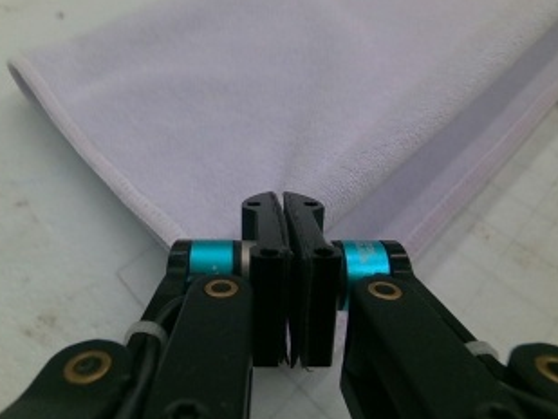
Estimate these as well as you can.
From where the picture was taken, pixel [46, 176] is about 158 mm away.
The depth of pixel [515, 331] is 137 mm.
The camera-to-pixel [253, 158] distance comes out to 169 mm.
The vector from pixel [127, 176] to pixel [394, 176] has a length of 112 mm.
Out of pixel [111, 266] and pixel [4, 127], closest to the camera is pixel [111, 266].
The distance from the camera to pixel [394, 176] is 171 mm.
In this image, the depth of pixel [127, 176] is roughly 157 mm.
